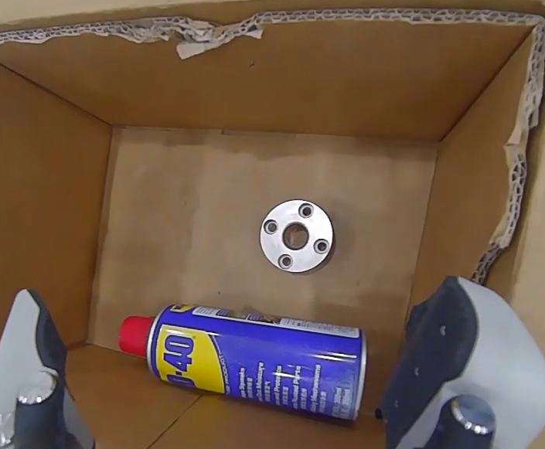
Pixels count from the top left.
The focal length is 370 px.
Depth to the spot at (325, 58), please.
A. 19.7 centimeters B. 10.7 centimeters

A

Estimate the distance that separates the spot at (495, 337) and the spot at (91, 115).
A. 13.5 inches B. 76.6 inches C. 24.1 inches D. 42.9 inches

A

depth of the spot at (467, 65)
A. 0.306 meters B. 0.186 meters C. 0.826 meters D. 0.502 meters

B

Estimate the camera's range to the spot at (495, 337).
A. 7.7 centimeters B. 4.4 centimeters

A

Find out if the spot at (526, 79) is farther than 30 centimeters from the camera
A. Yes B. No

B

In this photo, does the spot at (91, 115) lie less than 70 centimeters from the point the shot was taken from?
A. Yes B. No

A

